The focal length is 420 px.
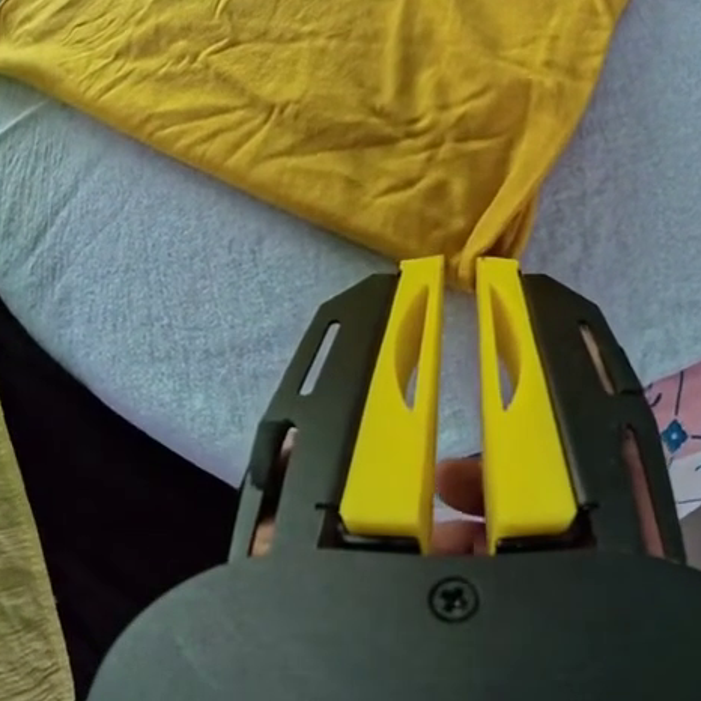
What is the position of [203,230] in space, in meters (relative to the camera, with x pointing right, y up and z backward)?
(-0.084, 0.063, -0.226)

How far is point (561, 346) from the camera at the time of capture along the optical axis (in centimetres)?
8.1

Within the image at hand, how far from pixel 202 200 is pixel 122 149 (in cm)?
8.3

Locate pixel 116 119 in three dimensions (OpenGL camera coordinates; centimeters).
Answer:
(-16.5, 14.1, -23.7)

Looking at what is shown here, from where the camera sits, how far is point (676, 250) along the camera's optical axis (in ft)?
0.54

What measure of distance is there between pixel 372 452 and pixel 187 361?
180 millimetres

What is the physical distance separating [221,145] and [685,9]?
1.020 feet

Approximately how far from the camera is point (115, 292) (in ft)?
0.80

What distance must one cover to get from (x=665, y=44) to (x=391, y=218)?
206 mm

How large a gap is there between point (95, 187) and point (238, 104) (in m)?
0.12

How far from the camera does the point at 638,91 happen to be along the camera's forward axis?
0.541 feet

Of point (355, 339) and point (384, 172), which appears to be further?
point (384, 172)

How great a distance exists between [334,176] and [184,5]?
0.650ft

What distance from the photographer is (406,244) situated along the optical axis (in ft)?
0.63

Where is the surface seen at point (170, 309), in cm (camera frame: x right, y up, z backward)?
(-10.2, 2.0, -23.1)

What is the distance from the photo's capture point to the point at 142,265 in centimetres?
23.7

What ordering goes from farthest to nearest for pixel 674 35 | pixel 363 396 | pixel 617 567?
pixel 674 35, pixel 363 396, pixel 617 567

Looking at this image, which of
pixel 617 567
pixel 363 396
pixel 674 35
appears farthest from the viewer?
pixel 674 35

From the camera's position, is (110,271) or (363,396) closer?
(363,396)

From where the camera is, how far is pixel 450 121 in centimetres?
18.6

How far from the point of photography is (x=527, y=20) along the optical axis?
0.17 m

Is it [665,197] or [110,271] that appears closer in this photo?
[665,197]

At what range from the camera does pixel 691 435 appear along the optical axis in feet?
0.56
